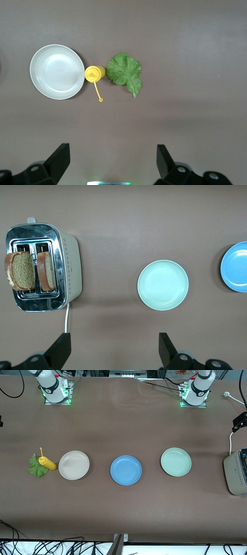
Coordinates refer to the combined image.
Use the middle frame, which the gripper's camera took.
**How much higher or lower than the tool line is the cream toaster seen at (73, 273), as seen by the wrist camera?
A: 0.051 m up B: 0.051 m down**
A: 0.051 m up

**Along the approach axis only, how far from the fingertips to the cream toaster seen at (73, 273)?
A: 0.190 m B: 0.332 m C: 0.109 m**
B: 0.332 m

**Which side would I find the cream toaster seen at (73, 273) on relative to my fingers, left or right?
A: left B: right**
A: left

